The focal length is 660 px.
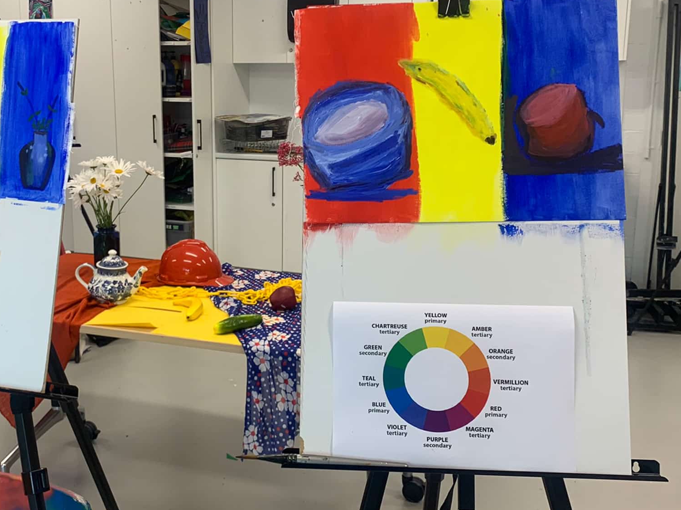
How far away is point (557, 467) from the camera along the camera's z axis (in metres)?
1.00

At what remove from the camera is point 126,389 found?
9.01ft

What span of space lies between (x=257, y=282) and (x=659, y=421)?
5.37 ft

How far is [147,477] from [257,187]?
212 cm

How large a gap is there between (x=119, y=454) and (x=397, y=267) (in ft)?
5.30

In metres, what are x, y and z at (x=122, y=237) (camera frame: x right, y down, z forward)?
(-1.34, -0.11, 4.08)

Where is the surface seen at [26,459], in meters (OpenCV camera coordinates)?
(-0.57, 0.37, 1.20)

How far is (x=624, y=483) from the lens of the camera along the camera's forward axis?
2119 millimetres

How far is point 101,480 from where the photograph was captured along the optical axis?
150 centimetres

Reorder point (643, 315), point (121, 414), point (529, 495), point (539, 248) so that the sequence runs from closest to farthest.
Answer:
point (539, 248) → point (529, 495) → point (121, 414) → point (643, 315)

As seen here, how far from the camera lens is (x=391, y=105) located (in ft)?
3.48

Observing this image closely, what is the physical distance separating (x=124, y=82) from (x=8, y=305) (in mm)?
2900

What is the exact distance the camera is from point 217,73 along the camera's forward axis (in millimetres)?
3898

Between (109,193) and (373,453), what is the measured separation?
4.47ft

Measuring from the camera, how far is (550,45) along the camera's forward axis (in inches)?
40.3

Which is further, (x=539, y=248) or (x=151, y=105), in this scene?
(x=151, y=105)

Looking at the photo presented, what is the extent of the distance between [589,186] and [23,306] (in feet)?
3.35

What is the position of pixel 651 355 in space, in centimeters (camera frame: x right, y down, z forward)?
(150, 48, 318)

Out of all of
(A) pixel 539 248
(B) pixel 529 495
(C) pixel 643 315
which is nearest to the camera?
(A) pixel 539 248

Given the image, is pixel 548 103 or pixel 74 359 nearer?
pixel 548 103

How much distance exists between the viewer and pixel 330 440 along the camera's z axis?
3.40 feet

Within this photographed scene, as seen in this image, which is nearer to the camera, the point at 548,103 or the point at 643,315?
the point at 548,103

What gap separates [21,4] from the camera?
4.00m
